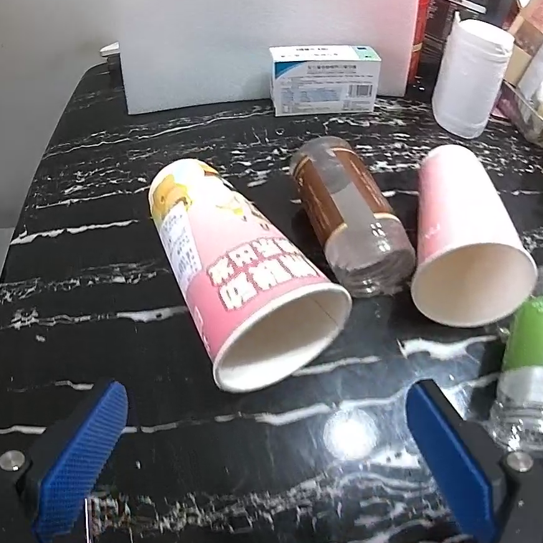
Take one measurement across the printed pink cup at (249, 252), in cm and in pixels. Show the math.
Actual size ≈ 14.4 cm
Opposite edges: (219, 175), (294, 369)
Size in pixels = √((294 - 219)² + (369 - 175)²) = 208 px
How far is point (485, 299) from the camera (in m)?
0.24
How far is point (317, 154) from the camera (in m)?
0.29
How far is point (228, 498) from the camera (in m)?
0.20
